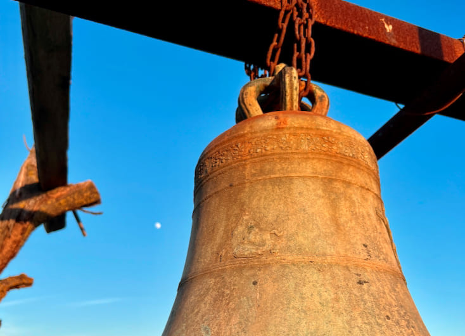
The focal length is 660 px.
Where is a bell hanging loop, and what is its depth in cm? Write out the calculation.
Location: (279, 95)
Edges: (239, 97), (325, 92)
Apparent size = √((325 − 239)² + (97 − 92)²) = 86 px
Real size ≈ 20.3 cm
Depth = focal length × real size / apparent size = 660 × 20.3 / 86 = 155.8 cm
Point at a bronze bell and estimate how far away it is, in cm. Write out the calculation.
Location: (291, 233)
Edges: (251, 85), (317, 334)
Apparent size = √((317 − 251)² + (334 − 85)²) = 258 px
Real size ≈ 52.4 cm
Depth = focal length × real size / apparent size = 660 × 52.4 / 258 = 134.0 cm
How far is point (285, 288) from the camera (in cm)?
124.2
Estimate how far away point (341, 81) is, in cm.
209.3
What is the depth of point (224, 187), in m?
1.456
